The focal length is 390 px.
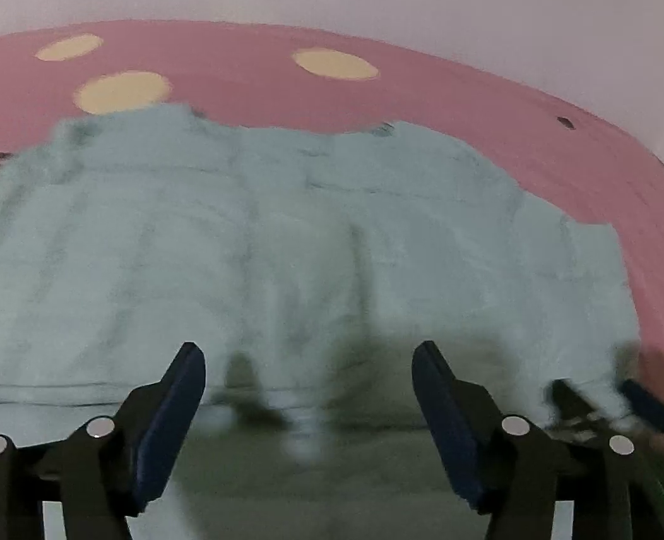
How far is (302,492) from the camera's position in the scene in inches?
5.72

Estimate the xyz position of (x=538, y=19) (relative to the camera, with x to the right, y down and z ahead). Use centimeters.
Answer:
(36.1, -41.8, 49.5)

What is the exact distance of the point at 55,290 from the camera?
0.18m

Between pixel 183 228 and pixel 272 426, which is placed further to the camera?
pixel 183 228

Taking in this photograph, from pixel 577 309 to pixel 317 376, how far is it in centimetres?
20.1

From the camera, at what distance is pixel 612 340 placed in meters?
0.24

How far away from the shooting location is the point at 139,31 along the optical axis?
1.493ft

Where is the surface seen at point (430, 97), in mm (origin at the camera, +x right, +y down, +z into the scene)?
(123, -207, 433)

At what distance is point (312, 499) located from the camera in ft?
0.47

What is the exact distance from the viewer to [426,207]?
273 millimetres

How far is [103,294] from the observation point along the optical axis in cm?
18.5

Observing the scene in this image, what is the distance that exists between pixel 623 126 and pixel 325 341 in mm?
820

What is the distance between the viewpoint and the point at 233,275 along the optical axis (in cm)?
21.0

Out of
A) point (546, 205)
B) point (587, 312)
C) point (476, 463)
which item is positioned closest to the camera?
point (476, 463)

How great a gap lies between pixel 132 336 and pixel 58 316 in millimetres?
46

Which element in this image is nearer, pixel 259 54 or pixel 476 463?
pixel 476 463

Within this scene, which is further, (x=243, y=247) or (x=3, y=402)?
(x=243, y=247)

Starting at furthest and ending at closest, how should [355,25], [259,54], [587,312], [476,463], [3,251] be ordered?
[355,25]
[259,54]
[587,312]
[3,251]
[476,463]

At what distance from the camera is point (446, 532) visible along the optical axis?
5.56 inches

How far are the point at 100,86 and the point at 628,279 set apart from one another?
0.58m

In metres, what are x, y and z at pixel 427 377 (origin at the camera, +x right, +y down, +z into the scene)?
(0.027, 0.030, 0.104)

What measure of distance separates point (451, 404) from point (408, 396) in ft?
0.34

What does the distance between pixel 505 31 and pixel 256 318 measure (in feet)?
2.06
